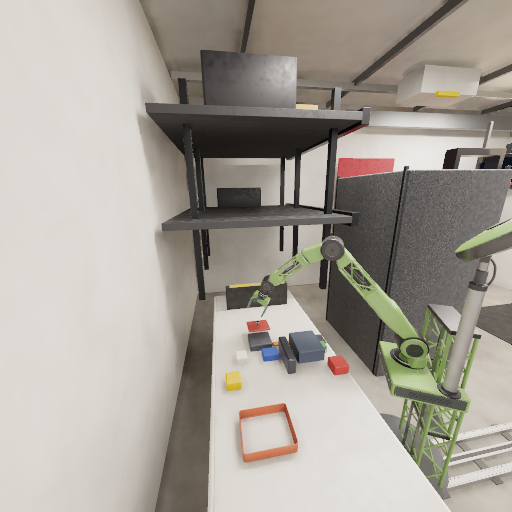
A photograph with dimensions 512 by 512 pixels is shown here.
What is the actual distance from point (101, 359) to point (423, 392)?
1472mm

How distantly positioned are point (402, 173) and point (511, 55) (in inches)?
96.78

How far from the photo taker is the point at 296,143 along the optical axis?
251.3 centimetres

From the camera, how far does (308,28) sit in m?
2.060

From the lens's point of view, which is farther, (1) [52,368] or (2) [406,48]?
(2) [406,48]

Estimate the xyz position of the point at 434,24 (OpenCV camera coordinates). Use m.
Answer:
(1.540, -1.997, 1.913)

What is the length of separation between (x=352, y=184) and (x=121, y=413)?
108.24 inches

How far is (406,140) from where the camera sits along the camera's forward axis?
4234 millimetres

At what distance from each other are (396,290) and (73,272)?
2352 mm

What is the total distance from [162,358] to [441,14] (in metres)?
3.606

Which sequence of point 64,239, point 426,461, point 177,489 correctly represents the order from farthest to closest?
point 177,489 → point 426,461 → point 64,239

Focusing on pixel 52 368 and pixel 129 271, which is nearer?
pixel 52 368

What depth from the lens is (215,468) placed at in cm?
82.8

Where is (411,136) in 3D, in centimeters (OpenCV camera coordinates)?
(296.6, -227.9, 423.0)

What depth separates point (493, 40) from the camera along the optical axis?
227.5cm

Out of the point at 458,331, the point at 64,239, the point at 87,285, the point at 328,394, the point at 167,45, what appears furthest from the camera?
the point at 167,45

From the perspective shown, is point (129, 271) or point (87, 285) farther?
point (129, 271)

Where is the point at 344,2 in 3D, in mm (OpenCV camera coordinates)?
(712, -2038, 1783)

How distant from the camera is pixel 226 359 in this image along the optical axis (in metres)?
1.370

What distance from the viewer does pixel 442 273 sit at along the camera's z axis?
2105 millimetres

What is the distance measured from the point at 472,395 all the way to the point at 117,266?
3192mm

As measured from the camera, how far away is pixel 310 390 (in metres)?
1.146

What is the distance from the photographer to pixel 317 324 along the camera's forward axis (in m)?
3.283
